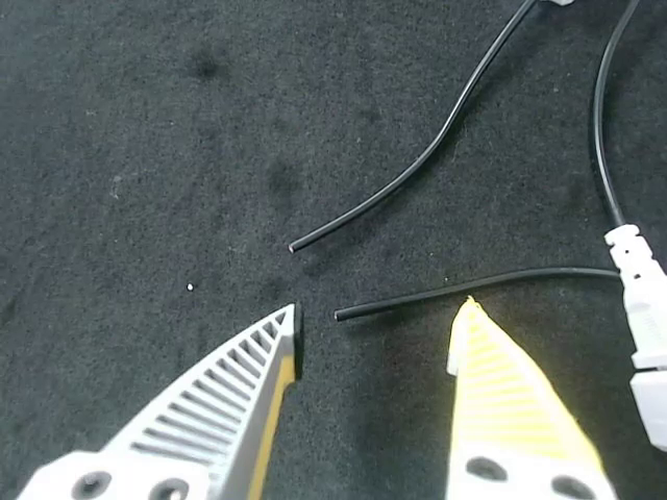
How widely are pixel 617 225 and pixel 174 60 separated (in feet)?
0.585

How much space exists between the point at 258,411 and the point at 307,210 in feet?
0.294

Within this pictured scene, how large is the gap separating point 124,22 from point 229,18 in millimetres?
49

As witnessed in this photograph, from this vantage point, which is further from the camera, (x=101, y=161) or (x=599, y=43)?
(x=101, y=161)

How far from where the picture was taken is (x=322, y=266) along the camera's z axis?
164 mm

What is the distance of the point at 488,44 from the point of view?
0.179 metres

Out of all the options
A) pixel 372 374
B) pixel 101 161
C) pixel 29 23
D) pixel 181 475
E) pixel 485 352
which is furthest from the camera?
pixel 29 23

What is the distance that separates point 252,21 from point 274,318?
14.0 centimetres

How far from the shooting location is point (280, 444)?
0.150 m

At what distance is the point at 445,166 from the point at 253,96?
0.264 ft

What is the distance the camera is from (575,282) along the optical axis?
0.490 feet

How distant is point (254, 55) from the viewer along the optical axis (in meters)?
0.195

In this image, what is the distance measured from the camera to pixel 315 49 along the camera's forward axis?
7.53 inches

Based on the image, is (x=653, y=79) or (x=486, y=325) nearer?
(x=486, y=325)

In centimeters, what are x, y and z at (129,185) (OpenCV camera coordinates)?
(-7.6, -2.3, 18.7)

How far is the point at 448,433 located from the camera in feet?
0.469

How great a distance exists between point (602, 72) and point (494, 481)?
5.96 inches

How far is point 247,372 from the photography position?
0.101 meters

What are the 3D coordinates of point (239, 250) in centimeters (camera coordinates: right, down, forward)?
(-3.0, 0.2, 17.1)

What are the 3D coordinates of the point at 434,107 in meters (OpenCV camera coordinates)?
(0.041, -0.050, 0.175)

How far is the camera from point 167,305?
0.169m

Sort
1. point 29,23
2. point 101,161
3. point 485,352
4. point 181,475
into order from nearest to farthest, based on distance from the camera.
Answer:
point 181,475 → point 485,352 → point 101,161 → point 29,23

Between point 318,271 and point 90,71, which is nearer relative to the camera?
point 318,271
